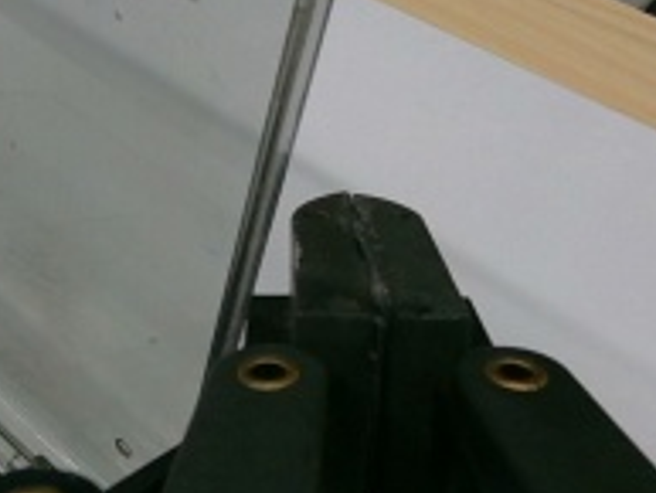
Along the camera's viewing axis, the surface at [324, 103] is 25.0cm out.
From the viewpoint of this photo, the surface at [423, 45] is 27.1cm away.
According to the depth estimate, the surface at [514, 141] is 24.5cm from the camera.
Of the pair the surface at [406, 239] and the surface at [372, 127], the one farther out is the surface at [372, 127].
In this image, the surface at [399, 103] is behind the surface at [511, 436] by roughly 18.7cm.
